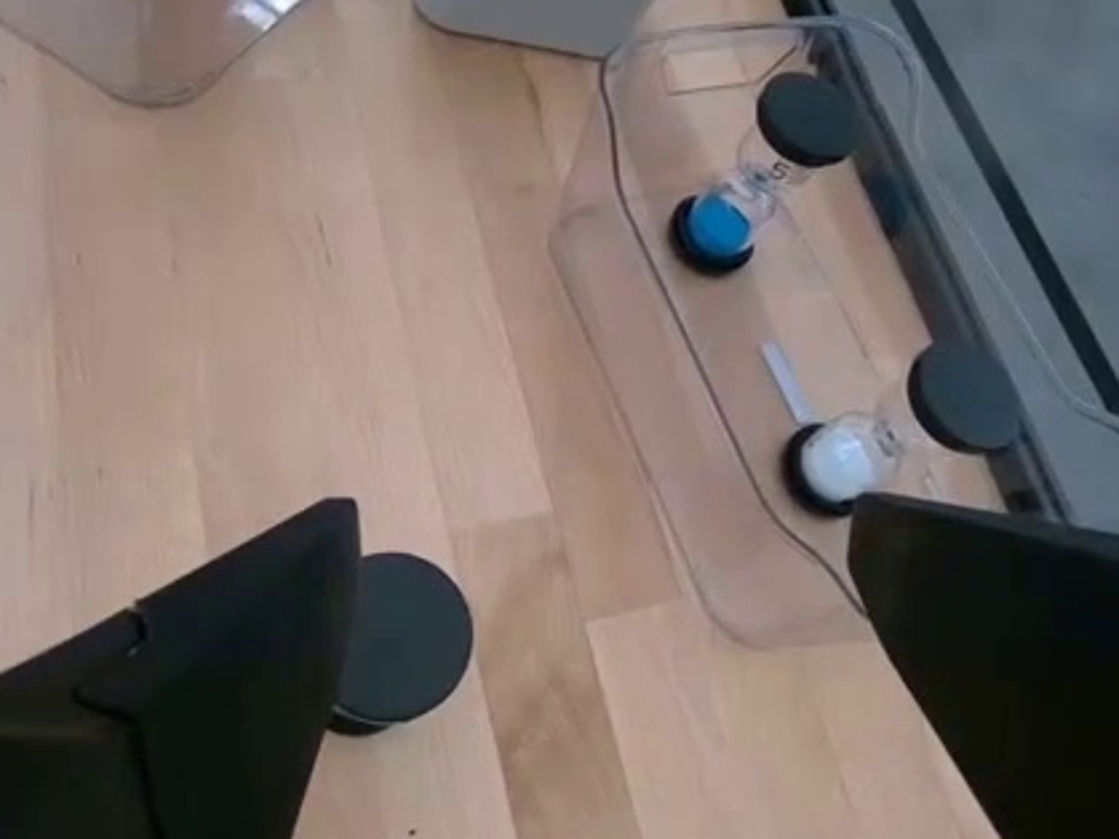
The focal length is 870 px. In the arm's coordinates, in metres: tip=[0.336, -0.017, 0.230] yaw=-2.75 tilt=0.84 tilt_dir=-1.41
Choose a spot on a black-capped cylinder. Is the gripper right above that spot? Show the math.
Black-capped cylinder: pixel (391, 634)
Spot straight below the gripper: (440, 683)
Gap right in the image ~ -0.014 m
Gap up in the image ~ 0.012 m
Image right, in the arm's axes = (cos(yaw), sin(yaw)) = (cos(-2.75), sin(-2.75)) = (-0.924, -0.382)
Image up, in the arm's axes = (-sin(yaw), cos(yaw)) = (0.382, -0.924)
Move = gap right * image right + gap up * image up = -0.014 * (-0.924, -0.382) + 0.012 * (0.382, -0.924) = (0.018, -0.006) m
Goal = tip + move = (0.336, -0.017) + (0.018, -0.006) = (0.354, -0.023) m
Distance to move = sqrt(0.018**2 + (-0.006)**2) = 0.019 m
Lined up (within 0.02 m)? 0.019 < 0.02, so yes
